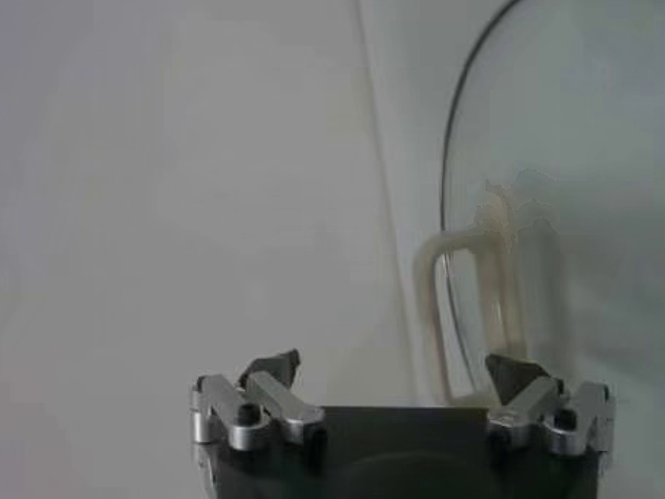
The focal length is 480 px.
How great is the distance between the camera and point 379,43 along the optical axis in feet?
1.482

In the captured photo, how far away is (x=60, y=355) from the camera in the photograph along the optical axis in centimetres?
53.1

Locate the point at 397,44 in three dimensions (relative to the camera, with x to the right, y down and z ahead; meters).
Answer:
(0.056, -0.175, 0.405)

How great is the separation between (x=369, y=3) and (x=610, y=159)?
354mm

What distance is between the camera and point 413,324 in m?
0.527

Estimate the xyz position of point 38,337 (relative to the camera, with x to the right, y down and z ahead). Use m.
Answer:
(-0.304, 0.092, 0.526)

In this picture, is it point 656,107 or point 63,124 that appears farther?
point 63,124

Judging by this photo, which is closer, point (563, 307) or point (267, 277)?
point (563, 307)

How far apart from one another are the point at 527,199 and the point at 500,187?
2.6cm

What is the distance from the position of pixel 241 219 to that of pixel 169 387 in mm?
201

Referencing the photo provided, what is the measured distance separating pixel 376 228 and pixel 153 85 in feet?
0.908

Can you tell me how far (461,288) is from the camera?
33.9cm

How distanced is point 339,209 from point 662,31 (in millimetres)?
406

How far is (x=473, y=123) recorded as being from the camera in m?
0.281

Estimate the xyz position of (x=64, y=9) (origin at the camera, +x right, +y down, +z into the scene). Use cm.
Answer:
(-26.2, -23.6, 49.1)

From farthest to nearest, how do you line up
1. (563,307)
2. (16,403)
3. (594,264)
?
1. (16,403)
2. (563,307)
3. (594,264)

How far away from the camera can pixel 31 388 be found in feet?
1.744

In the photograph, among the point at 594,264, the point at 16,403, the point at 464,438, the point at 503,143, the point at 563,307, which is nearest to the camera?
the point at 464,438

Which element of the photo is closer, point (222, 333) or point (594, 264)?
point (594, 264)

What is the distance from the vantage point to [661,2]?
0.468ft

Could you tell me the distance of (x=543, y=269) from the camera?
9.30 inches

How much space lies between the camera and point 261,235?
534 mm

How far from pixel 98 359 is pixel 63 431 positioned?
0.086 m
